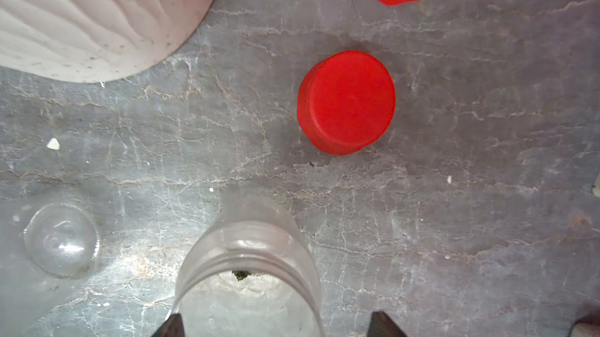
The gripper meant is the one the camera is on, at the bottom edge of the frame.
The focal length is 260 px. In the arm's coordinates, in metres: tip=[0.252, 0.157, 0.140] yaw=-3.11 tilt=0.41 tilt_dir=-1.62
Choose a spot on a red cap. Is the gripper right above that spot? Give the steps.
Red cap: pixel (345, 97)
Spot straight below the gripper: (270, 236)
Gap right in the image ~ 0.052 m
Gap up in the image ~ 0.100 m
Image right, in the arm's axes = (cos(yaw), sin(yaw)) = (cos(-3.11), sin(-3.11)) = (-1.000, -0.032)
Image up, in the arm's axes = (-sin(yaw), cos(yaw)) = (0.032, -1.000)
Move = gap right * image right + gap up * image up = 0.052 * (-1.000, -0.032) + 0.100 * (0.032, -1.000) = (-0.049, -0.102) m
Target = tip + move = (0.252, 0.157) + (-0.049, -0.102) = (0.203, 0.055) m
Length of the move = sqrt((-0.049)**2 + (-0.102)**2) = 0.113 m
Lined up (within 0.02 m)? 0.113 >= 0.02, so no
